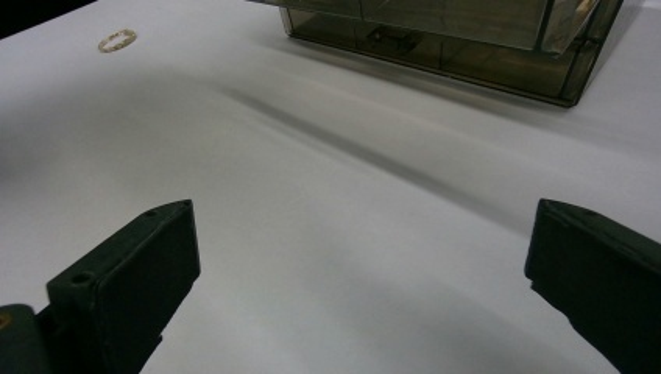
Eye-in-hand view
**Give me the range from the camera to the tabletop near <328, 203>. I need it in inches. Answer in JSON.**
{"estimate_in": 6.7}

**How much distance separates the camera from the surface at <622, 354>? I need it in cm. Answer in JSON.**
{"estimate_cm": 6.0}

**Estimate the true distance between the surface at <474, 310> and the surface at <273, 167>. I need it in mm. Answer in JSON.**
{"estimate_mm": 126}

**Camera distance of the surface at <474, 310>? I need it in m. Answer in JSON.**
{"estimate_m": 0.125}

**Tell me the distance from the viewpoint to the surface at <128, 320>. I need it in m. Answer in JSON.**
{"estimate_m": 0.063}

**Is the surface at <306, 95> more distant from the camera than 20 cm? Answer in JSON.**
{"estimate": true}

